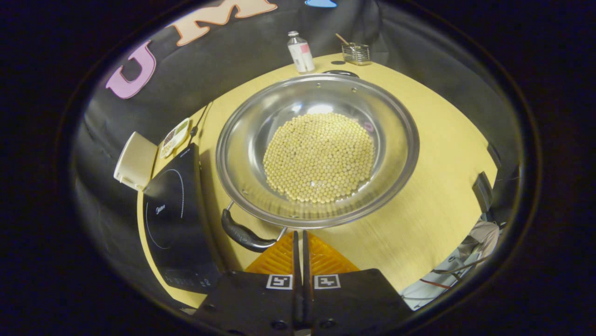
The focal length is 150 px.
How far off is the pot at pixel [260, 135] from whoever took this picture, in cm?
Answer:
25.0cm.
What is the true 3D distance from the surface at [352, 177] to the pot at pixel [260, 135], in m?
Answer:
0.170m.
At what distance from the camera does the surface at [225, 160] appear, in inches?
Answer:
7.5in.
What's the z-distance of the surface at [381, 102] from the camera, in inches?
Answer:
7.0in.
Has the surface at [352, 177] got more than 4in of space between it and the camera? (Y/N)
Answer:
Y.
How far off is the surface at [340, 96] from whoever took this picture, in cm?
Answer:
22.6cm.
